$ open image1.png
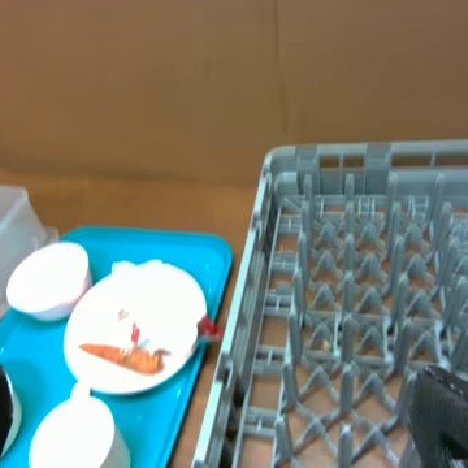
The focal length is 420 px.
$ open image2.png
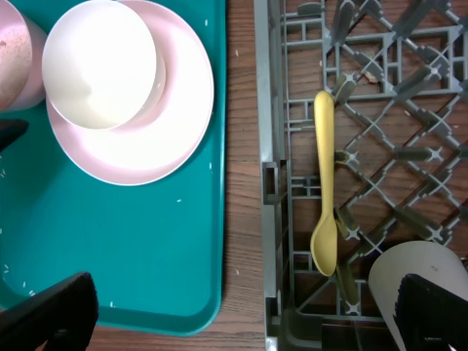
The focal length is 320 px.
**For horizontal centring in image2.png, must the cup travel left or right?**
left

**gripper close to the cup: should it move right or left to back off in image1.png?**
right

